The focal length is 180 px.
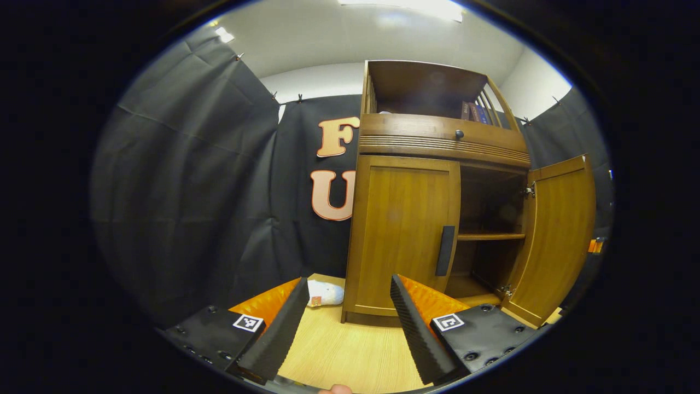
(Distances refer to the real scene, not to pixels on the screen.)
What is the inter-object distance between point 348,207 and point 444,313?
0.862 m

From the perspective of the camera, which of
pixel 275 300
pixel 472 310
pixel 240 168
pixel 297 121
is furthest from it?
pixel 297 121

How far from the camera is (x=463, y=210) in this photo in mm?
669

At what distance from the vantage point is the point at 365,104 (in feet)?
1.744

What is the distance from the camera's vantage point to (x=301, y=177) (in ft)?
3.485

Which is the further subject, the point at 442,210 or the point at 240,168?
the point at 240,168

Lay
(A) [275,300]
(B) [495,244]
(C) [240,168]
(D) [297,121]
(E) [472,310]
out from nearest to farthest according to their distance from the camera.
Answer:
1. (E) [472,310]
2. (A) [275,300]
3. (B) [495,244]
4. (C) [240,168]
5. (D) [297,121]

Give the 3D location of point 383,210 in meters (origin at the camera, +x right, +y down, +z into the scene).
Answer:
(0.090, 0.031, 0.441)

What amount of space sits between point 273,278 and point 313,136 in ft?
3.451

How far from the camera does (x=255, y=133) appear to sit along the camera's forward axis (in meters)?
0.852

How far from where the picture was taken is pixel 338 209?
0.951 metres

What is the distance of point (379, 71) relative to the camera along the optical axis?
2.067 ft

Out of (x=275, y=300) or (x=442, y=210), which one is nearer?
(x=275, y=300)

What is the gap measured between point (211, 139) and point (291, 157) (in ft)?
1.856

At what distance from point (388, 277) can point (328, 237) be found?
1.944ft

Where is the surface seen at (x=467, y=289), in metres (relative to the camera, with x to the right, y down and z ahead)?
(0.476, 0.406, 0.495)

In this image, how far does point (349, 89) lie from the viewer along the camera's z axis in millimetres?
1254

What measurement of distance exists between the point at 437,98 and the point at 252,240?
1.383 meters

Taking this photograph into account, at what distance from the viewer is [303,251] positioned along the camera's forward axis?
3.373 ft

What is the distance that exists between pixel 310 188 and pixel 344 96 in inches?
31.78

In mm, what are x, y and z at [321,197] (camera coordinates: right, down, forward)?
(-156, -15, 987)

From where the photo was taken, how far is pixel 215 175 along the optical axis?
0.616m

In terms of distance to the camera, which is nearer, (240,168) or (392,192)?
(392,192)
